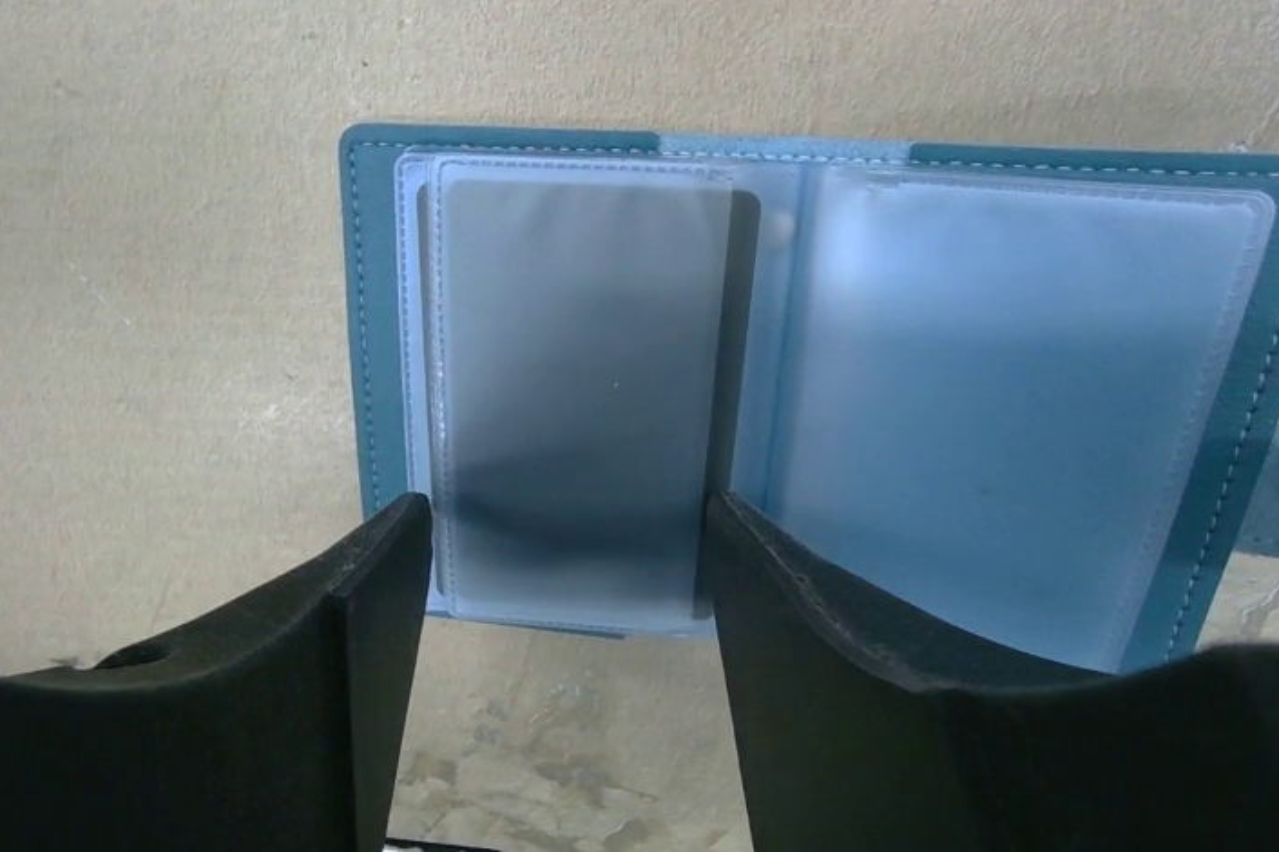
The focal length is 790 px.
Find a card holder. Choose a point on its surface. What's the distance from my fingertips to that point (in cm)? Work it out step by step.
Where the fingertips would meet: pixel (568, 510), depth ≈ 15.0 cm
Card holder: pixel (904, 345), depth ≈ 13.7 cm
Forward = object depth - fingertip depth = 13.7 - 15.0 = -1.3 cm
Right of the fingertips ≈ 5.9 cm
Down from the fingertips ≈ -3.0 cm
Total distance = √(forward² + right² + down²) = √((-1.3)² + 5.9² + (-3.0)²) = 6.7 cm
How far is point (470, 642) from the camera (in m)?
0.184
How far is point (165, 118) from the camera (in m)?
0.148
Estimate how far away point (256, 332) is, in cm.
16.1
